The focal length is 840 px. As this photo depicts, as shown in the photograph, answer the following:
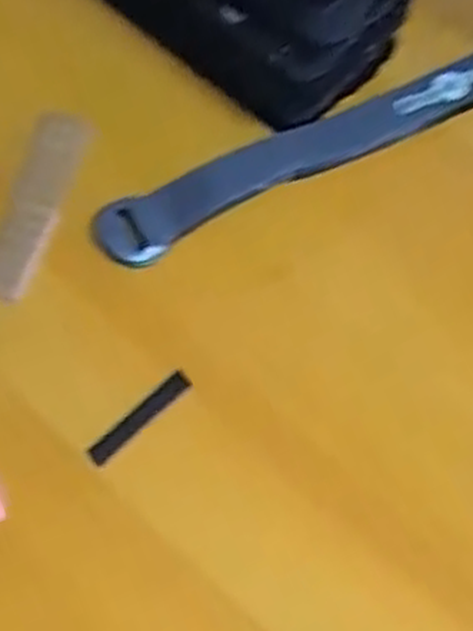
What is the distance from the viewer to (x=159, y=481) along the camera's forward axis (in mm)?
307

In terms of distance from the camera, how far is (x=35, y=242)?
34.7 cm

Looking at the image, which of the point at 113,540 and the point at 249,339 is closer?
the point at 113,540

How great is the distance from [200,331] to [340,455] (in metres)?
0.073

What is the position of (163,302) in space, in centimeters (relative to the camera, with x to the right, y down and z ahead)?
(-2.9, -0.4, 33.9)

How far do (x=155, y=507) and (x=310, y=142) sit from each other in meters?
0.158

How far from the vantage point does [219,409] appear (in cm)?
31.9

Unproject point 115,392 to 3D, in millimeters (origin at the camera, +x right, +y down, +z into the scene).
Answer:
(-46, 30, 323)

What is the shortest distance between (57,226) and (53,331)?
46 mm

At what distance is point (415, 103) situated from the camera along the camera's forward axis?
365mm

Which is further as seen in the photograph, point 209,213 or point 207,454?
point 209,213

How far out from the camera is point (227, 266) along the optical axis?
344 millimetres

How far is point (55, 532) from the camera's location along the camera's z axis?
29.5cm

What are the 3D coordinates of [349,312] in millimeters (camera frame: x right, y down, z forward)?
(44, 0, 332)

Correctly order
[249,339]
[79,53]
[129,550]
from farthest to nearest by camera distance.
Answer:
[79,53], [249,339], [129,550]

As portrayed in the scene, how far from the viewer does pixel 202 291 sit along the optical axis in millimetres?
340

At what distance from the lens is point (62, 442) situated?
0.311m

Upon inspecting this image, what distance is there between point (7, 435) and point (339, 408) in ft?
0.404

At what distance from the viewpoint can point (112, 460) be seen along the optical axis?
0.310 metres

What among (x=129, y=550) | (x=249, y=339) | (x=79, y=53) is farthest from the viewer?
(x=79, y=53)

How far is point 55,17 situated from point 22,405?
0.214 metres
